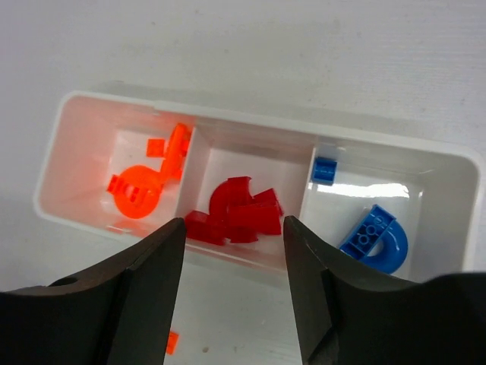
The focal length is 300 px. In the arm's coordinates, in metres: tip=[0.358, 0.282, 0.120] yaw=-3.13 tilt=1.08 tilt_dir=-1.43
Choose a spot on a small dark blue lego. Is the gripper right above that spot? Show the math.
Small dark blue lego: pixel (378, 226)
Where the gripper would land: (261, 229)
Error right in the image ≈ 0.079 m
Error up in the image ≈ 0.000 m
Image right, in the arm's axes = (cos(yaw), sin(yaw)) = (cos(-3.13), sin(-3.13)) = (-1.000, -0.012)
Image up, in the arm's axes = (-sin(yaw), cos(yaw)) = (0.012, -1.000)
Move = error right × image right + error up × image up = 0.079 × (-1.000, -0.012) + 0.000 × (0.012, -1.000) = (-0.079, -0.001) m
Target = tip + move = (0.358, 0.282) + (-0.079, -0.001) = (0.279, 0.281) m
Distance to move = √((-0.079)² + (-0.001)²) = 0.079 m
Lined up (within 0.02 m)? 0.079 ≥ 0.02, so no
